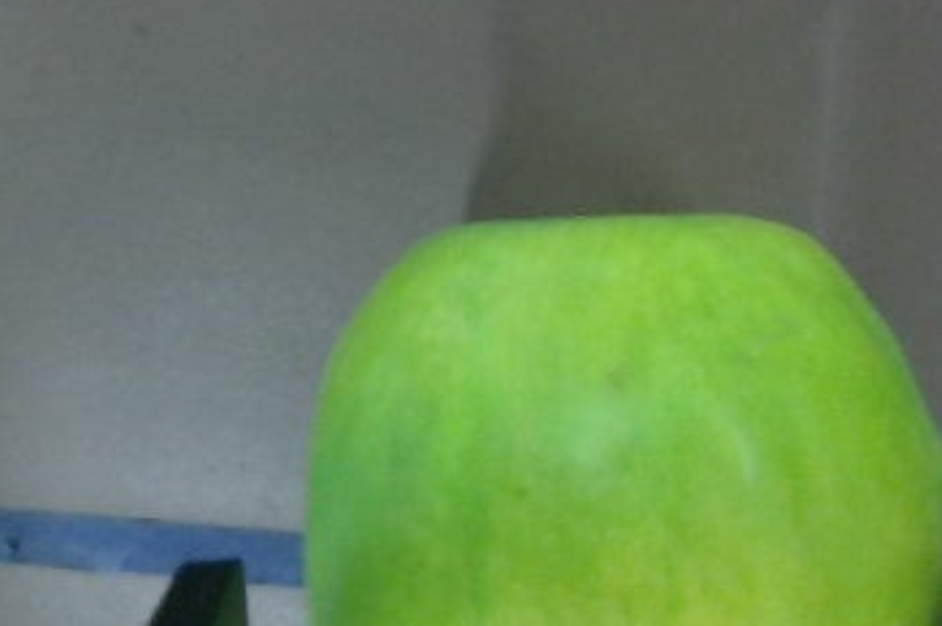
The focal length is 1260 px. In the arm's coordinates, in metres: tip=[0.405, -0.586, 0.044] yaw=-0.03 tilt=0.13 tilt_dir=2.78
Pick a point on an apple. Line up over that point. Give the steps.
Apple: pixel (632, 500)
Spot straight below the gripper: (602, 586)
Offset right in the image: about 0.005 m
Offset up in the image: about 0.019 m
Image right, in the arm's axes = (cos(yaw), sin(yaw)) = (cos(-0.03), sin(-0.03)) = (1.000, -0.030)
Image up, in the arm's axes = (-sin(yaw), cos(yaw)) = (0.030, 1.000)
Move = offset right * image right + offset up * image up = 0.005 * (1.000, -0.030) + 0.019 * (0.030, 1.000) = (0.006, 0.019) m
New position = tip + move = (0.405, -0.586) + (0.006, 0.019) = (0.411, -0.567) m
Length of the move = sqrt(0.006^2 + 0.019^2) = 0.01992 m
Lined up to begin with (within 0.02 m)? 0.01992 < 0.02, so yes
